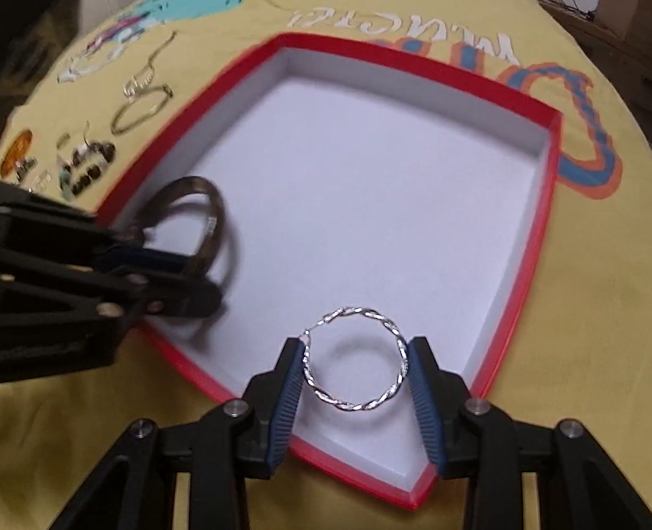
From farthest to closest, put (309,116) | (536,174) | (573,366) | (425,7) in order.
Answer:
(425,7)
(309,116)
(536,174)
(573,366)

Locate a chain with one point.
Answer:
[150, 69]

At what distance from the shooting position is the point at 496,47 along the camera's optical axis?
271 mm

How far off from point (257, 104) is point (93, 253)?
6.56 inches

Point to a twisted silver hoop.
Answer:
[398, 339]

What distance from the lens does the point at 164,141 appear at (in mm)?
172

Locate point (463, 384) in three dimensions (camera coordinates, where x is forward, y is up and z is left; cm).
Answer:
(8.3, -3.4, -3.9)

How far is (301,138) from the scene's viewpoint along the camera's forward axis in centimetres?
19.6

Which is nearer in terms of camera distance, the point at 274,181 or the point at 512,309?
the point at 512,309

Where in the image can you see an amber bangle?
[17, 151]

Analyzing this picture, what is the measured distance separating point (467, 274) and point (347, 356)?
0.067m

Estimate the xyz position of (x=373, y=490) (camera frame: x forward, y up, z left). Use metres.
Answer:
(0.077, -0.066, -0.012)

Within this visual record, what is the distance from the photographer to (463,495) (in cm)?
9.3

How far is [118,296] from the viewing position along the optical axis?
0.326 feet

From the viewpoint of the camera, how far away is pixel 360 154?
0.604 feet

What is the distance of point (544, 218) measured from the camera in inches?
4.32

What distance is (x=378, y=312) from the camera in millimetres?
138

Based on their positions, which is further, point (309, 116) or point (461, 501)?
point (309, 116)

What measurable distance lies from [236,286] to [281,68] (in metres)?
0.179

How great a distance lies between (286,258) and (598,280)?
0.170 metres
